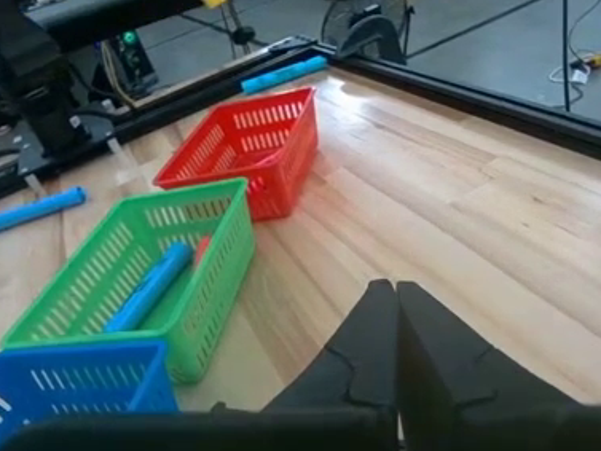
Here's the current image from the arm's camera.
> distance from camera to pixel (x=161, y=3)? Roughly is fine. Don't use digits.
Ninety-four centimetres.
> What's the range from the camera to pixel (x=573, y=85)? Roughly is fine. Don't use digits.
Two hundred twenty-eight centimetres.
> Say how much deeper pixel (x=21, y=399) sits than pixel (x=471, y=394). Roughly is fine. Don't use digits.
Twenty-four centimetres.
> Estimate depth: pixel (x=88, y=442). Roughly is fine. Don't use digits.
Four centimetres.
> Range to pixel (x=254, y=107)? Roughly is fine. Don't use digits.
Fifty-two centimetres.
